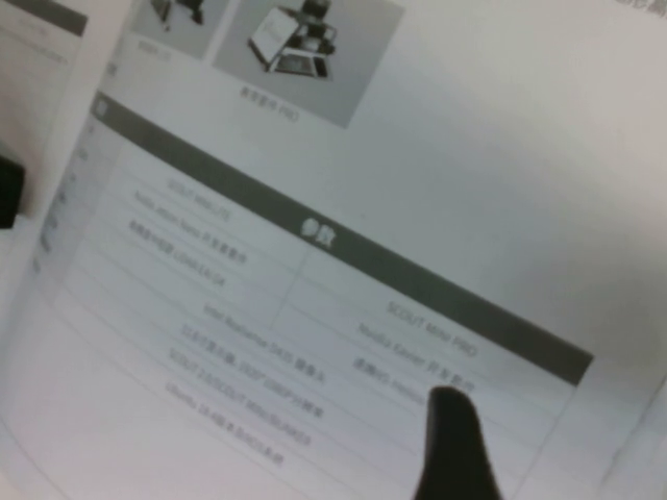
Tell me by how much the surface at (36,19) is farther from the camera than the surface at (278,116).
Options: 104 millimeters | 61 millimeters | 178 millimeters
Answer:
61 millimeters
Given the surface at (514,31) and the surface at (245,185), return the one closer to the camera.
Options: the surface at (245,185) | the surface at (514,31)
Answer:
the surface at (514,31)
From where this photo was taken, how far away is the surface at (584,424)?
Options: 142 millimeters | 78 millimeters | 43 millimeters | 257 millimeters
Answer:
142 millimeters
